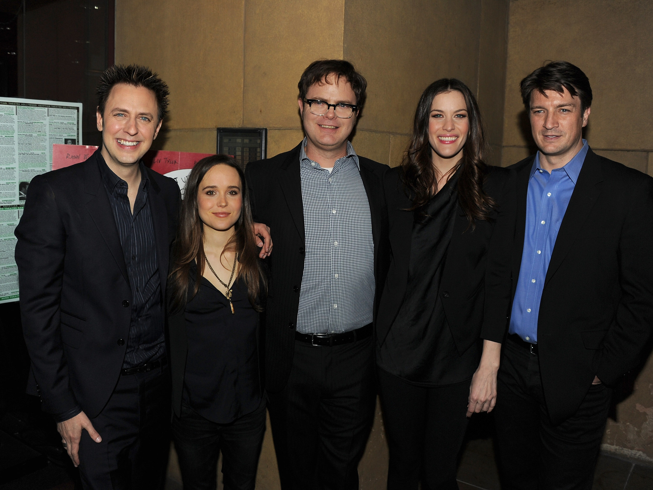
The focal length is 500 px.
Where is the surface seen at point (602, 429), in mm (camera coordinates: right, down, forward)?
(1284, 860, 2333)

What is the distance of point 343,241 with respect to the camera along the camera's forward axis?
2566 mm

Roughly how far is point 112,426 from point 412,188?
1.77 meters

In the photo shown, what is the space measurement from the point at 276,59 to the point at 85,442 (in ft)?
7.41

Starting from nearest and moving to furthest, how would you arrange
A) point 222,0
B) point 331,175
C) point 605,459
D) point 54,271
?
point 54,271
point 331,175
point 222,0
point 605,459

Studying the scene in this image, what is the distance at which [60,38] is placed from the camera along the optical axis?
345cm

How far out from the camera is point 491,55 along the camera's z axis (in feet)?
14.1

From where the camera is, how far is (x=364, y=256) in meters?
2.60

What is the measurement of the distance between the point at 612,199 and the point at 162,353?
216cm

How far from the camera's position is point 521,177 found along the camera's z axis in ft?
8.10

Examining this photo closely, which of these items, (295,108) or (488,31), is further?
(488,31)

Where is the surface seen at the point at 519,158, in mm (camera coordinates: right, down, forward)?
(1746, -782, 4543)

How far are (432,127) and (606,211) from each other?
0.87 meters

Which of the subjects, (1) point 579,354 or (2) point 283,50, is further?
(2) point 283,50

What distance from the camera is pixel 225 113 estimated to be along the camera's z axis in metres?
3.30

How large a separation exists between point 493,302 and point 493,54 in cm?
281

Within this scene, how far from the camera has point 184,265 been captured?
92.1 inches

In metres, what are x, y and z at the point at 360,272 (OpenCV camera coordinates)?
(0.18, 0.14, 2.59)

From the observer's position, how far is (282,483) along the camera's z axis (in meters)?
2.74

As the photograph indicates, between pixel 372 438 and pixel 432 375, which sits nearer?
pixel 432 375

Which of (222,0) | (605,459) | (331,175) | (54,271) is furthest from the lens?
(605,459)

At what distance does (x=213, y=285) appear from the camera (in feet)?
7.78

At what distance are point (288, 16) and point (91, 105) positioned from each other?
166 cm
